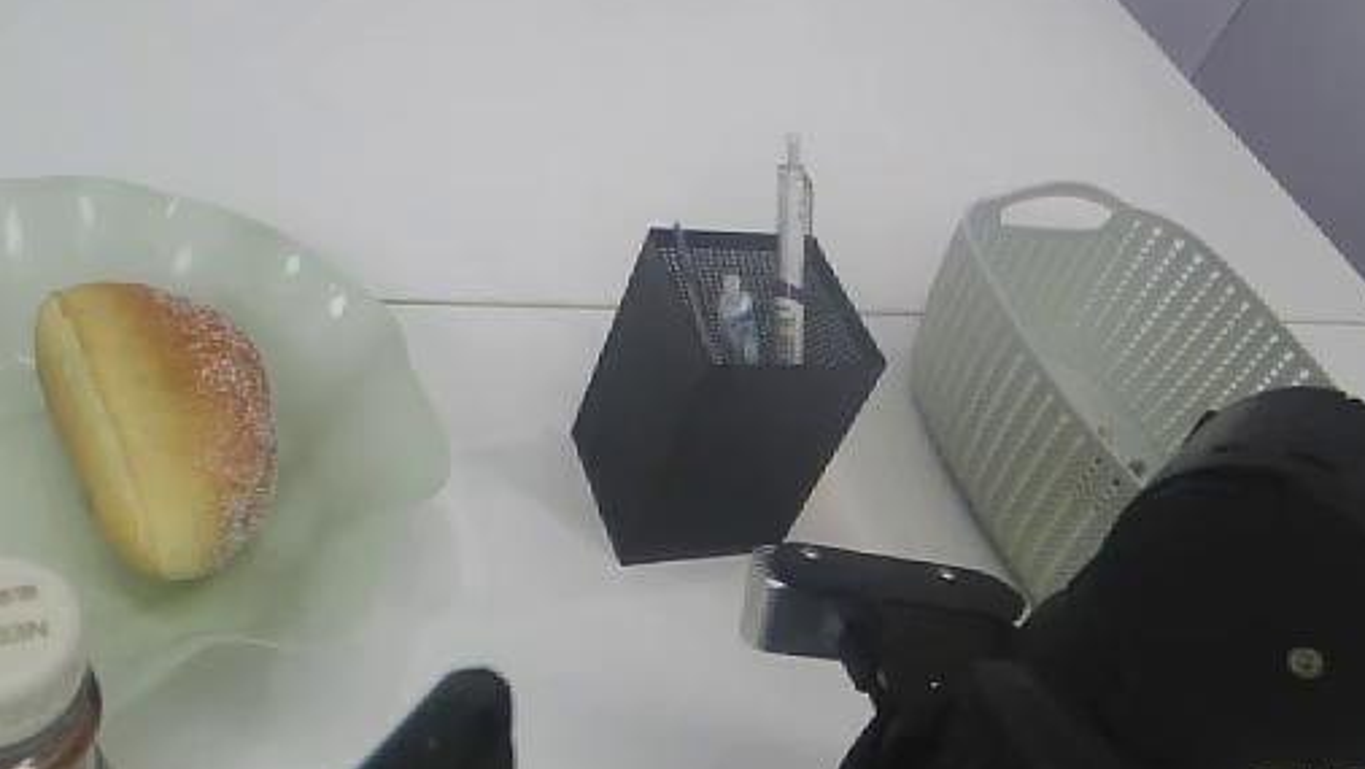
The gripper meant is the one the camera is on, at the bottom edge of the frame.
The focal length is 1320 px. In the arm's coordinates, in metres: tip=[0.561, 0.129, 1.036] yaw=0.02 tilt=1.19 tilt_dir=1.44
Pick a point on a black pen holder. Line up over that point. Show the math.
Black pen holder: pixel (724, 416)
Where the gripper would land: below the picture
Gap right in the picture ≈ 0.073 m
Gap up in the picture ≈ 0.259 m
Picture right, in the arm's axes = (cos(yaw), sin(yaw)) = (cos(0.02), sin(0.02)) = (1.000, 0.020)
Picture up, in the arm's axes = (-sin(yaw), cos(yaw)) = (-0.020, 1.000)
Move = gap right · picture right + gap up · picture up = 0.073 · (1.000, 0.020) + 0.259 · (-0.020, 1.000) = (0.068, 0.260) m
Target = tip + move = (0.561, 0.129) + (0.068, 0.260) = (0.629, 0.389) m
Distance to move = √(0.068² + 0.260²) = 0.269 m
Lined up before moving (within 0.02 m)? 0.269 ≥ 0.02, so no
